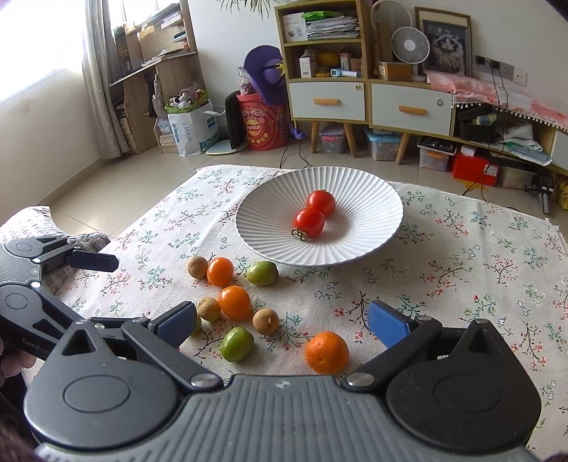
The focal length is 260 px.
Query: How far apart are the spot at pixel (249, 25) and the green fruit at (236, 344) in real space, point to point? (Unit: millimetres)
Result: 1573 mm.
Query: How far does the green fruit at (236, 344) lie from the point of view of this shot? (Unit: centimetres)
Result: 21.5 cm.
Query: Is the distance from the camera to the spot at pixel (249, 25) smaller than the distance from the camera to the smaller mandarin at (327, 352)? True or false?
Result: False.
